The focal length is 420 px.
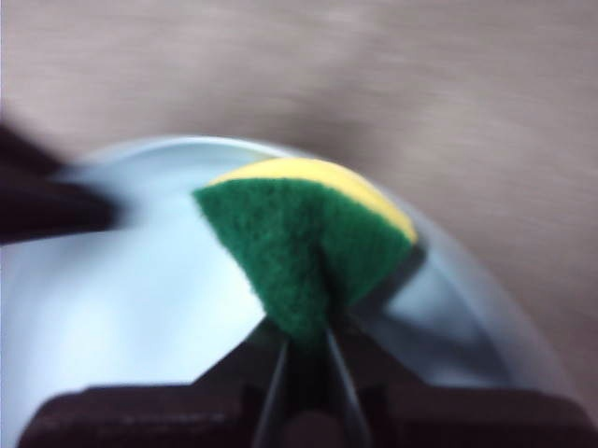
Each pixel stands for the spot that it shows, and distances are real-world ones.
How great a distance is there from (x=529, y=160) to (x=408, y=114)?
0.298 ft

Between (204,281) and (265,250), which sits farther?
(204,281)

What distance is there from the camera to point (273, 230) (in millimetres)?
107

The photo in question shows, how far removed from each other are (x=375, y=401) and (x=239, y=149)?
0.167 meters

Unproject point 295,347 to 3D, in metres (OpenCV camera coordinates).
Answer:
(-0.003, 0.031, 0.106)

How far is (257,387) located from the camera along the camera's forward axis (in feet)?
0.227

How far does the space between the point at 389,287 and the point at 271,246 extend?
10.6cm

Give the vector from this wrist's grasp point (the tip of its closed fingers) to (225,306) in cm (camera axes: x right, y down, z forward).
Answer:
(-4.3, 1.9, 9.0)

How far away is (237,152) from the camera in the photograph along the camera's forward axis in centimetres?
21.2

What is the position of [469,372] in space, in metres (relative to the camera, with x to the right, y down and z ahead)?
(0.071, 0.065, 0.184)

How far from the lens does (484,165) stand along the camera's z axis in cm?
29.9

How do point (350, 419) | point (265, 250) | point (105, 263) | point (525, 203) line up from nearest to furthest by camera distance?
point (350, 419) → point (265, 250) → point (105, 263) → point (525, 203)

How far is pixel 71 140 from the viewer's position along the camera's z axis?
0.381 meters

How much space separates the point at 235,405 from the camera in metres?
0.055

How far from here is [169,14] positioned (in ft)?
1.361

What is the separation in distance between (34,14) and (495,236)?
0.518 meters

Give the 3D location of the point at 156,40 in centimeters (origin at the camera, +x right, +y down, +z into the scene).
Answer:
(-14.3, -17.5, 40.5)

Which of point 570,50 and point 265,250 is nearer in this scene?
point 265,250

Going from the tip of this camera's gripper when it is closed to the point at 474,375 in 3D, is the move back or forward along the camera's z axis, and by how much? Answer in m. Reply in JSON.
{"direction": "forward", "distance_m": 0.050}

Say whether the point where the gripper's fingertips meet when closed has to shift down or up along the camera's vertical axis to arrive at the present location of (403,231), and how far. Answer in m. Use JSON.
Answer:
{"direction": "up", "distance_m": 0.023}

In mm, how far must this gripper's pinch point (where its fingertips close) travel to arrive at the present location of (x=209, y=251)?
106

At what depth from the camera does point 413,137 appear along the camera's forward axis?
315 mm

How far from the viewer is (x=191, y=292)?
22.6 centimetres

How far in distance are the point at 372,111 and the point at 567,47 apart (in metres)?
0.157

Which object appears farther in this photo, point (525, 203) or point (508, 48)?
point (508, 48)

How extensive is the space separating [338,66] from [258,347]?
0.306 meters

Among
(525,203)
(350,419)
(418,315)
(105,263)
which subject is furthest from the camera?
(525,203)
